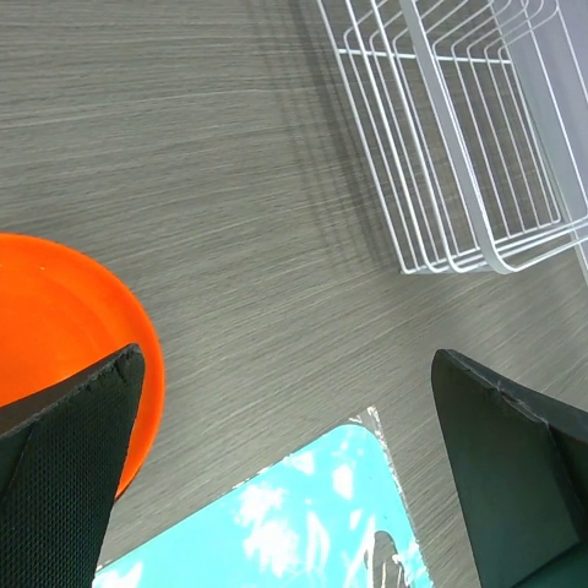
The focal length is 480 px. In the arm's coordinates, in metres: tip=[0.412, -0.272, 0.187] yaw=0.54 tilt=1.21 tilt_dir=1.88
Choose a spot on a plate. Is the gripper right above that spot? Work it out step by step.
Plate: pixel (7, 331)
Spot straight below the gripper: (164, 387)
Gap right in the picture: about -0.076 m
Gap up in the picture: about 0.026 m
Picture right, in the arm's axes = (cos(yaw), sin(yaw)) = (cos(0.54), sin(0.54)) = (0.858, 0.514)
Picture up, in the arm's axes = (-sin(yaw), cos(yaw)) = (-0.514, 0.858)
Move = gap right * picture right + gap up * picture up = -0.076 * (0.858, 0.514) + 0.026 * (-0.514, 0.858) = (-0.079, -0.017) m
Goal = tip + move = (0.412, -0.272) + (-0.079, -0.017) = (0.333, -0.289) m
Length of the move = sqrt((-0.079)^2 + (-0.017)^2) = 0.081 m
Lined up (within 0.02 m)? 0.081 >= 0.02, so no
